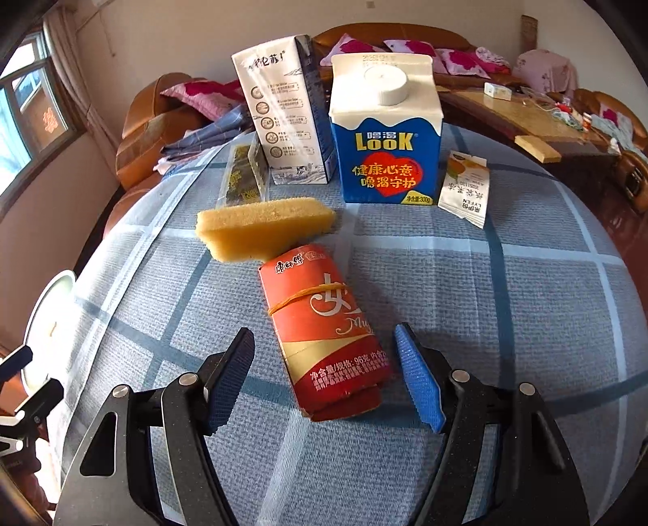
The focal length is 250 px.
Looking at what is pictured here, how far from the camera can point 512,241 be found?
0.14 metres

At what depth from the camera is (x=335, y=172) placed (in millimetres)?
217

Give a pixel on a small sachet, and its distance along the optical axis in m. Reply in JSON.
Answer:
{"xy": [466, 190], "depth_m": 0.155}

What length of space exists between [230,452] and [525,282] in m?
0.20

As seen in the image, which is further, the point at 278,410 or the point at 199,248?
the point at 199,248

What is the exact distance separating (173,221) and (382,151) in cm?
20.5

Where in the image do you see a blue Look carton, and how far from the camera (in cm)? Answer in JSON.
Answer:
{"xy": [385, 134], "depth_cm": 14.1}

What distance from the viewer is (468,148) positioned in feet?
0.67

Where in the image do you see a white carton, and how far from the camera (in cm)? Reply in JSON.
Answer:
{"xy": [284, 109], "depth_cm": 16.2}

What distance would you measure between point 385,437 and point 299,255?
0.348ft

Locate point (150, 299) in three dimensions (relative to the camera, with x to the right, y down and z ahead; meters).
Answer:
(-0.137, 0.027, 0.167)

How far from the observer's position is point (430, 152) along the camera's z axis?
0.14 meters

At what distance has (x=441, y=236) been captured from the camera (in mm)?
151

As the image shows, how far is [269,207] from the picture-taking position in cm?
15.7

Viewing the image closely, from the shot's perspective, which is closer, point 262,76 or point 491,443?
point 491,443

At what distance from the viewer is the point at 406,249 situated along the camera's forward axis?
0.15 meters

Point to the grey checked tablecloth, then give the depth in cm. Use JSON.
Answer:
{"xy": [506, 291], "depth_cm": 11.9}

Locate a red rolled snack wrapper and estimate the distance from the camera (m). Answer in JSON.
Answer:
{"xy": [328, 328], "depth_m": 0.108}

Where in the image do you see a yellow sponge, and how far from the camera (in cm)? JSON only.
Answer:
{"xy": [263, 227], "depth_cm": 14.8}

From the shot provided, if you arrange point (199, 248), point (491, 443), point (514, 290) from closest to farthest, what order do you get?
point (491, 443)
point (514, 290)
point (199, 248)

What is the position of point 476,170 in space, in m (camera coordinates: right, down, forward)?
(0.124, -0.076, 0.160)

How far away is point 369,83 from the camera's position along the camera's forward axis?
0.12 meters

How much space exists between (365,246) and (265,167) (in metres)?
0.11
